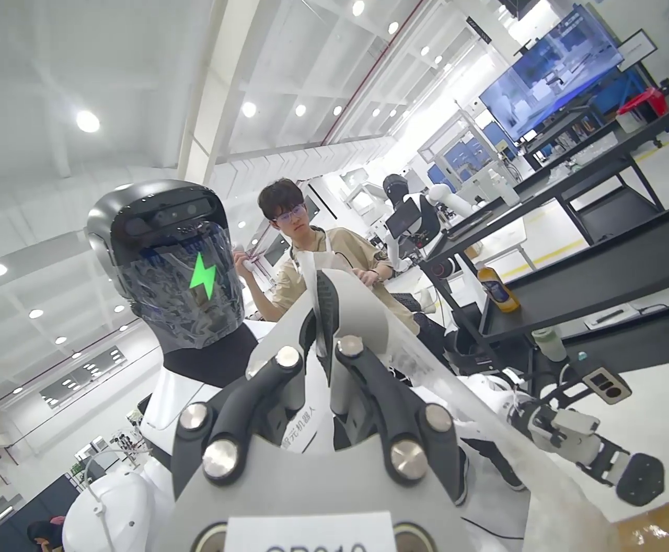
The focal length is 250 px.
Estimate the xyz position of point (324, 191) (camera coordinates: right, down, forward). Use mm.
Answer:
(-73, -1746, 5134)

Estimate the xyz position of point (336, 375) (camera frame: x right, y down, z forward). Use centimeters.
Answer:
(0.3, 3.4, 8.7)

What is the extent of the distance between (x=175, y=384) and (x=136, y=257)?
205 millimetres

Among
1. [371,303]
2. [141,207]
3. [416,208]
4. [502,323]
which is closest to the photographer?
[371,303]

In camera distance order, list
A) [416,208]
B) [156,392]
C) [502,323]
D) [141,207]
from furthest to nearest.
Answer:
[416,208] → [502,323] → [156,392] → [141,207]

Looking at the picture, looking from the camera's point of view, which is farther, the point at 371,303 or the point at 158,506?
the point at 158,506

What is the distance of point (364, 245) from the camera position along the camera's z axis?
110.7cm

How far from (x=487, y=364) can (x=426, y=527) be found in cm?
167.9

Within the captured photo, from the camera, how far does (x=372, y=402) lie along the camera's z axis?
7.3cm

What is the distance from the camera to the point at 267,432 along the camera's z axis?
7.5 centimetres

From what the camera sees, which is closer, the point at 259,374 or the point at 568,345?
the point at 259,374

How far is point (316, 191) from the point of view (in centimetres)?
513.8

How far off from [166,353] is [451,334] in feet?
5.364

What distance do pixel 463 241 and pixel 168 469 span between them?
807 mm

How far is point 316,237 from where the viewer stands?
3.575ft

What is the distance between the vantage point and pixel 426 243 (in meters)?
1.583

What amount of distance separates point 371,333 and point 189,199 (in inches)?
12.11

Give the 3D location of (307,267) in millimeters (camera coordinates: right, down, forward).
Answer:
(-10, -4, 118)

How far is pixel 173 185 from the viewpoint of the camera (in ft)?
0.983

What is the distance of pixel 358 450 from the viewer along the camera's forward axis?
62 millimetres

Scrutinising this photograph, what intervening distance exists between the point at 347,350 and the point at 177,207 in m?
0.306

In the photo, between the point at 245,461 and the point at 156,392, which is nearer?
the point at 245,461

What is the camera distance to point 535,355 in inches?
39.79
